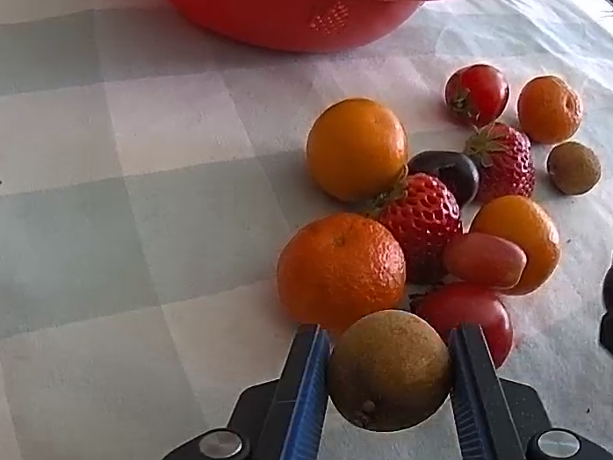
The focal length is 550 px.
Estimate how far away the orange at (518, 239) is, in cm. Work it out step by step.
True span ≈ 3.7 cm
Endpoints: (498, 198), (540, 284)
Span in the image = sqrt((540 - 498)^2 + (284 - 198)^2) = 96 px
Depth = focal length * true span / span in the image = 550 * 3.7 / 96 = 21.2 cm
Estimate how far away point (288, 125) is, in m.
0.241
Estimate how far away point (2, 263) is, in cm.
14.9
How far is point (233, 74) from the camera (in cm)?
25.0
